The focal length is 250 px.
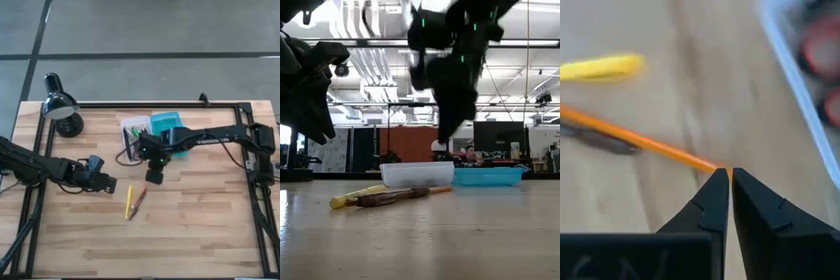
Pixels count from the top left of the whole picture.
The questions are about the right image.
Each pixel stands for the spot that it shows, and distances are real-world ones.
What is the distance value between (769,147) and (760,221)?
109 millimetres

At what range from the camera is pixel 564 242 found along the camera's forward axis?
0.034 m

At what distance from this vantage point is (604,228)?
19.5 centimetres

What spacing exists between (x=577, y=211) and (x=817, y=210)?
0.178m

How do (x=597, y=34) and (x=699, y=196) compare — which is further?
(x=597, y=34)

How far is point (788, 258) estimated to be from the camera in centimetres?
5.2

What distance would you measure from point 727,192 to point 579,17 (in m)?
0.181

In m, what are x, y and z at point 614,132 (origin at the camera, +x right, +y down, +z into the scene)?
(-0.062, -0.006, 0.188)

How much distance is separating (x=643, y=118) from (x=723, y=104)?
5.9cm

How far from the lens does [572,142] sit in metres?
0.196

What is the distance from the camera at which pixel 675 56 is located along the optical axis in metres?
0.178

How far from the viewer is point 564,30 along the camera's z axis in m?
0.191

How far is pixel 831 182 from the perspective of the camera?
0.543 feet

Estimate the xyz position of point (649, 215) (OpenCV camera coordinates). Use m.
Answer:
(-0.037, 0.056, 0.188)

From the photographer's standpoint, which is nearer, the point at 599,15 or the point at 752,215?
the point at 752,215

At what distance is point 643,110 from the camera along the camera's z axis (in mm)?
184
